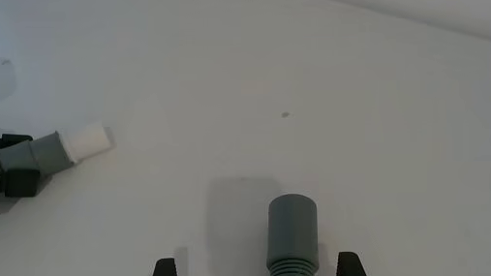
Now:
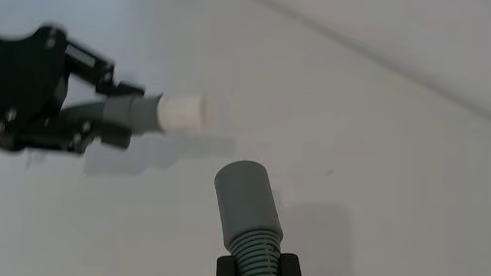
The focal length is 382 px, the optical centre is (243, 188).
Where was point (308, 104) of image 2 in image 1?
[255, 32]
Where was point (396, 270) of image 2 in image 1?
[408, 191]
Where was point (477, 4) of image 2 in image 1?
out of view
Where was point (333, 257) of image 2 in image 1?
[335, 194]
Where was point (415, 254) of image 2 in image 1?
[423, 169]
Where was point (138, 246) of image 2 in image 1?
[94, 240]
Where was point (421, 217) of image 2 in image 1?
[416, 128]
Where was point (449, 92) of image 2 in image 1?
out of view
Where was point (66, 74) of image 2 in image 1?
moved
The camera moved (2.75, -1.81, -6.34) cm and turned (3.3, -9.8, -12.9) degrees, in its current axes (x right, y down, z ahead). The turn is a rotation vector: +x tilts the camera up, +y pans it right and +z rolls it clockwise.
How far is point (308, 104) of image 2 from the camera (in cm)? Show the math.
In image 1: (255, 32)
Lens distortion: small
With the camera's turn undone = (255, 32) rotated by (-3.3, 9.8, 12.9) degrees = (353, 67)
Disparity in x = 353 − 308 = 45 px
Pixels from centre = 353 − 243 = 110 px
Depth = (focal length × move right − pixels from centre × move ahead) ÷ disparity = (382 × 2.75 − 110 × (-6.34)) ÷ 45 = (1050.5 − (-697.4)) ÷ 45 = 1747.9 ÷ 45 = 38.8 cm
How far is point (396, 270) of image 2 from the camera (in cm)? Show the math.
In image 1: (408, 191)
Lens distortion: small
With the camera's turn undone = (408, 191) rotated by (-3.3, 9.8, 12.9) degrees = (485, 263)
Disparity in x = 485 − 396 = 89 px
Pixels from centre = 485 − 243 = 242 px
Depth = (focal length × move right − pixels from centre × move ahead) ÷ disparity = (382 × 2.75 − 242 × (-6.34)) ÷ 89 = (1050.5 − (-1534.28)) ÷ 89 = 2584.78 ÷ 89 = 29.0 cm
